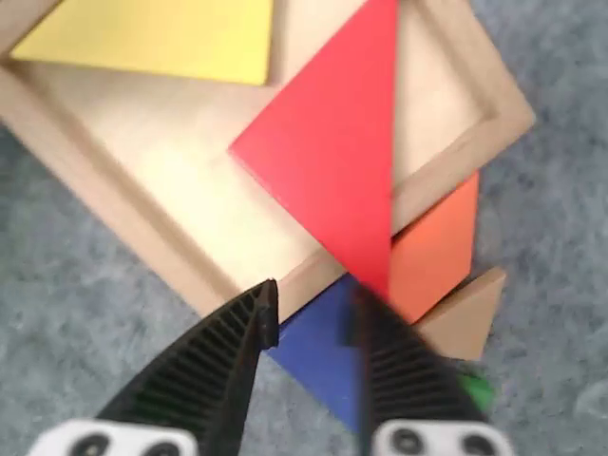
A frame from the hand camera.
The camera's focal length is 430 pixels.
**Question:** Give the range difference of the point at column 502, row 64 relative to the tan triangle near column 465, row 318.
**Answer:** -2.4 cm

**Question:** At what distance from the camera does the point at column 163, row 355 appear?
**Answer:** 9.3 cm

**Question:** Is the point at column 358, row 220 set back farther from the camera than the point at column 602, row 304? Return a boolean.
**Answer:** False

